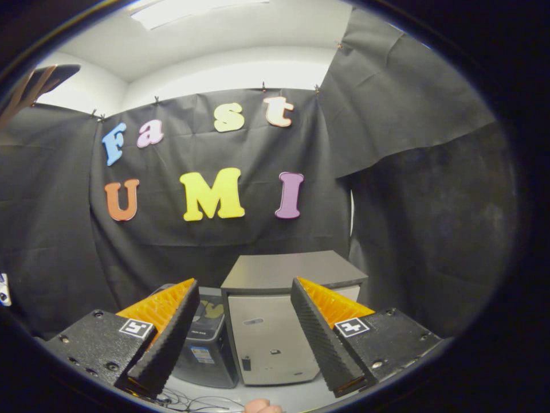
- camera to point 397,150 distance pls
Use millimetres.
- 538 mm
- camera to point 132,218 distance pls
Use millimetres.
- 949 mm
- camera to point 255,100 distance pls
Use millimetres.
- 1052 mm
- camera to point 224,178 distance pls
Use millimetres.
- 1000 mm
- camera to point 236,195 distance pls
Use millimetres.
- 1006 mm
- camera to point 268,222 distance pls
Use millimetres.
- 1027 mm
